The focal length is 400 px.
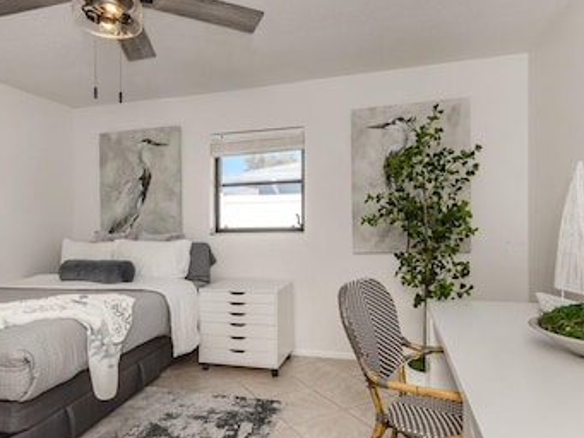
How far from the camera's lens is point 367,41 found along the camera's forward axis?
3092mm

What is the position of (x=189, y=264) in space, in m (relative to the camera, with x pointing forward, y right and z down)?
(3.64, -0.98, 0.44)

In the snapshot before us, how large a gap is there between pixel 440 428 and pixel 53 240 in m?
4.01

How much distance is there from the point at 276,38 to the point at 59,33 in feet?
4.78

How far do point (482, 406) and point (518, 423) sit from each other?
3.7 inches

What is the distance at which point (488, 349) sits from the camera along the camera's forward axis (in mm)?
1412

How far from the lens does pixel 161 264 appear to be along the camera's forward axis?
3.50m

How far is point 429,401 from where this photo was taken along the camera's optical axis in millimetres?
1816

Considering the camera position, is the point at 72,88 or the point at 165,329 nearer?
the point at 165,329

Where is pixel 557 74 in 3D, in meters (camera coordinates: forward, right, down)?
(2.87, 1.64, -0.88)

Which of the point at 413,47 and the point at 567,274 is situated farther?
the point at 413,47

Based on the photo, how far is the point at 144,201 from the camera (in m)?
4.06

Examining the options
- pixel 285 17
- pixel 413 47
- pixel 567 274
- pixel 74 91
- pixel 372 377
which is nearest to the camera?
pixel 372 377

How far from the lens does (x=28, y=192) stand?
12.2ft

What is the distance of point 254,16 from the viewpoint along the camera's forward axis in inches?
77.4

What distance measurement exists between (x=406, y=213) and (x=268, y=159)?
1463mm

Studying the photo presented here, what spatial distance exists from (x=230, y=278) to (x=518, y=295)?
8.06 ft

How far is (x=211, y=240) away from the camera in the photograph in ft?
13.0

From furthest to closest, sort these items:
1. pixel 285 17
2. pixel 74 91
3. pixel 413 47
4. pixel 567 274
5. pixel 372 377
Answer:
pixel 74 91, pixel 413 47, pixel 285 17, pixel 567 274, pixel 372 377

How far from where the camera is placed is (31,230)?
12.3 feet

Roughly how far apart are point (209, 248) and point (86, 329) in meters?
1.83

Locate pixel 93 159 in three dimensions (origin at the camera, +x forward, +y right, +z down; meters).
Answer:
(4.30, -2.19, -0.62)

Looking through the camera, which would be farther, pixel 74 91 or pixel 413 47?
pixel 74 91
